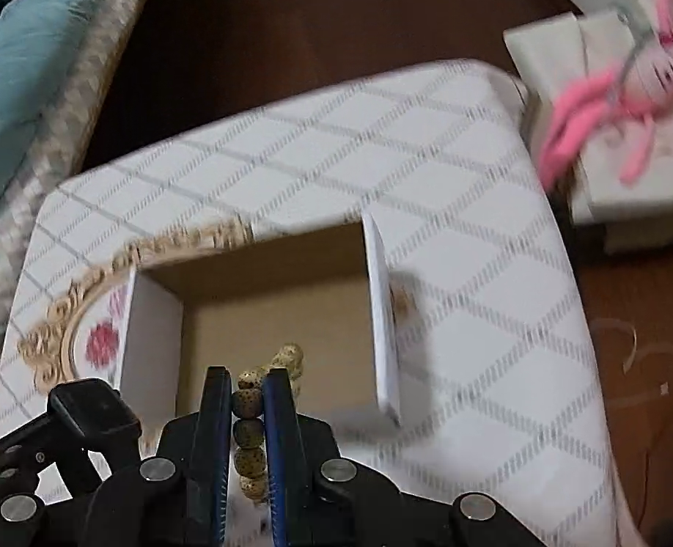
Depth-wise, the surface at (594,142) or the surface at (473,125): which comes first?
The surface at (473,125).
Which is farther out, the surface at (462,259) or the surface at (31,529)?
The surface at (462,259).
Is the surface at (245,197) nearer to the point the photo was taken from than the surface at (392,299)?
No.
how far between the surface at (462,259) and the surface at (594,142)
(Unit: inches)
18.2 in.
